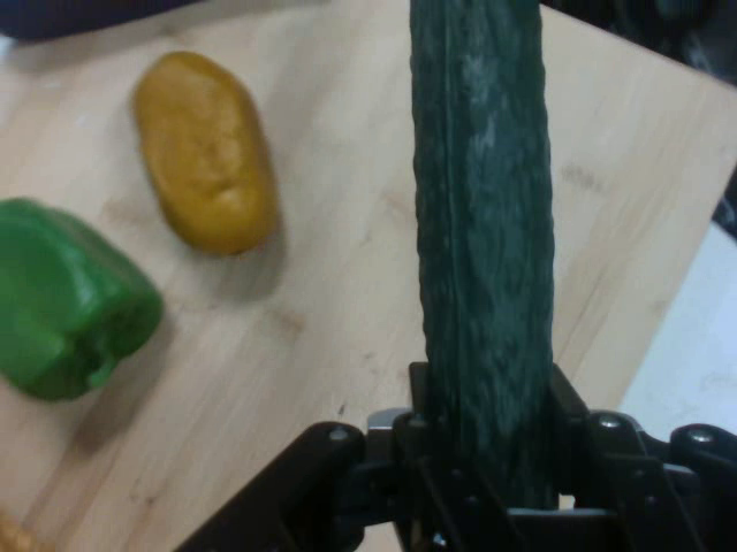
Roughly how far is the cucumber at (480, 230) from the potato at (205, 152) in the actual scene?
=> approx 17.8 centimetres
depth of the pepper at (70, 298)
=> Depth: 28.1 centimetres.
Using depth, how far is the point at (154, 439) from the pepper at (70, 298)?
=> It comes to 8.6 centimetres.
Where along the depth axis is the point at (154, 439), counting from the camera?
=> Depth: 33.0 centimetres.
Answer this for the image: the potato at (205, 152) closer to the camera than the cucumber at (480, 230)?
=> No.
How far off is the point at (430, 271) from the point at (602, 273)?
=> About 20.0 centimetres.
